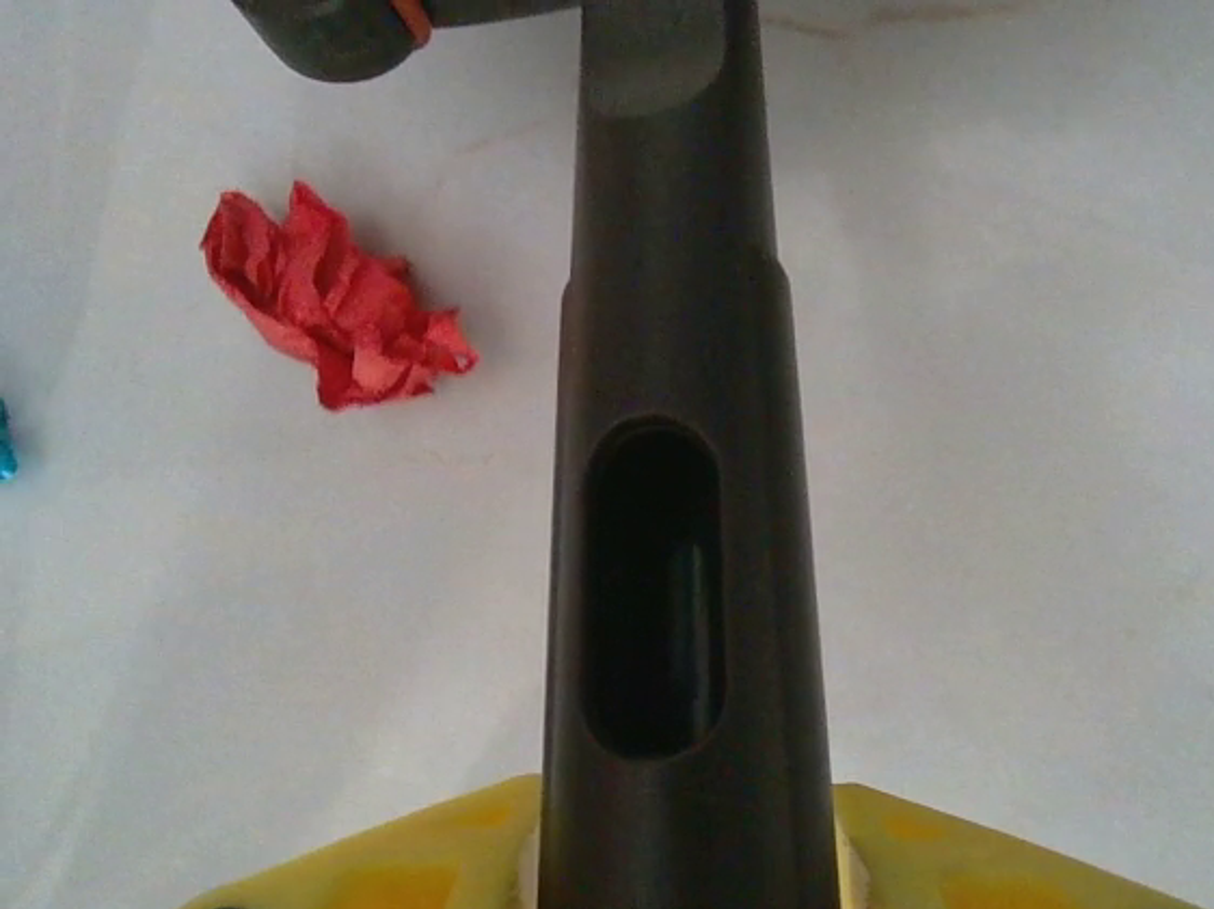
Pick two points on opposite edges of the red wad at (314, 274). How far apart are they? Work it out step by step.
True size ≈ 6.6 cm
Endpoints: (239, 190), (422, 394)
Size in the image = sqrt((422 - 239)^2 + (394 - 190)^2) = 274 px
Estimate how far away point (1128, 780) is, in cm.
16.7
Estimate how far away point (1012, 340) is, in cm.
15.9
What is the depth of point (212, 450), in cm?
23.8
